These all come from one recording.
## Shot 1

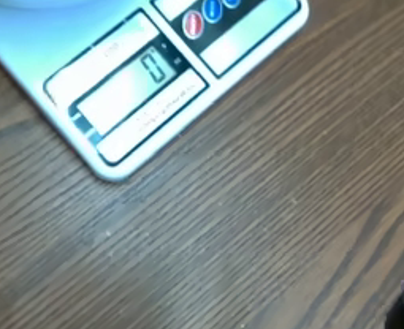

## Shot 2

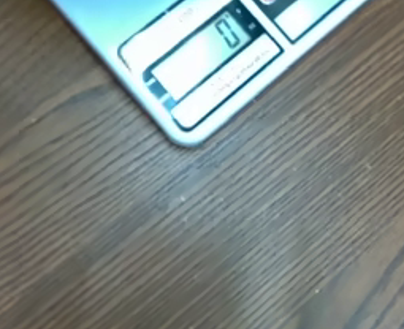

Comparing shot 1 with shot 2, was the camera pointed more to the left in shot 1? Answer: no
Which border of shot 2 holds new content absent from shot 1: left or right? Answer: left
